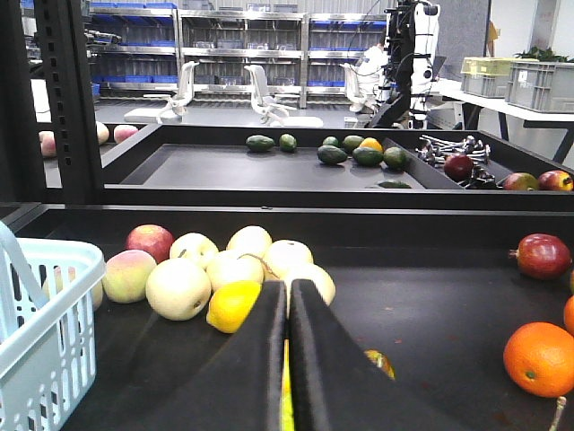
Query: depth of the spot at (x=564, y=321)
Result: 57.2 cm
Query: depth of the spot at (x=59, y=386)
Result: 41.7 cm
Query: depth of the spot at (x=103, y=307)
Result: 63.8 cm
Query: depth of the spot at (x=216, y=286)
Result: 62.4 cm
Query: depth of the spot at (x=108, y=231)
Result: 82.8 cm
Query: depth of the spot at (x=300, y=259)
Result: 66.3 cm
